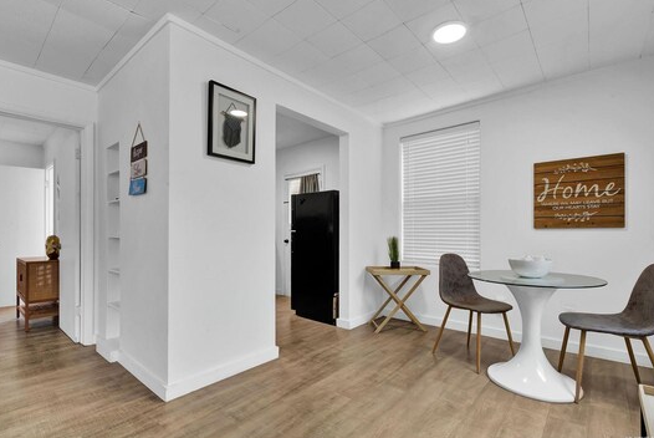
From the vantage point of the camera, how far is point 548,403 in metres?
2.27

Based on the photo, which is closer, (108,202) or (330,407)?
(330,407)

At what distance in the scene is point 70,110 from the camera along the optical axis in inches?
124

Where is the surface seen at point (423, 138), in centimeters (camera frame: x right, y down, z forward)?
(123, -103, 432)

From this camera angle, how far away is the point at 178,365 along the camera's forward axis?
2.32 m

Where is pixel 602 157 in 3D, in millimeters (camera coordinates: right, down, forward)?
(2490, -558, 3063)

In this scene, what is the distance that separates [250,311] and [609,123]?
142 inches

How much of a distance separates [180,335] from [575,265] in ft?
11.5

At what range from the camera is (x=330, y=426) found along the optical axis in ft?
6.53

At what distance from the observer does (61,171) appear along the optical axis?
3.83 meters

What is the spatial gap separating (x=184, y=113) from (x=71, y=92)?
65.5 inches

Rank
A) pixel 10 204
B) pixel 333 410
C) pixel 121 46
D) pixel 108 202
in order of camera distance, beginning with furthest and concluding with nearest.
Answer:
pixel 10 204, pixel 108 202, pixel 121 46, pixel 333 410

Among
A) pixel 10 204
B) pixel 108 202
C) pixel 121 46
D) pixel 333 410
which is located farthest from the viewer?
pixel 10 204

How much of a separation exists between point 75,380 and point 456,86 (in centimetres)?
423

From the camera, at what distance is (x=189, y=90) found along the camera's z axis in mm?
2408

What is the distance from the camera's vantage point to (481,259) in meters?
3.76

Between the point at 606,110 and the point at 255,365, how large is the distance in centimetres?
384

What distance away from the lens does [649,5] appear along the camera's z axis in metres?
2.20

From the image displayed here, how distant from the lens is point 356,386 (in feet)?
8.22

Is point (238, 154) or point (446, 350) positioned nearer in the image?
point (238, 154)

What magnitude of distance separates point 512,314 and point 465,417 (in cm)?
182

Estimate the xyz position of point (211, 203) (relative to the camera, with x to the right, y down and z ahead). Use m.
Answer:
(-0.88, -0.12, 2.54)
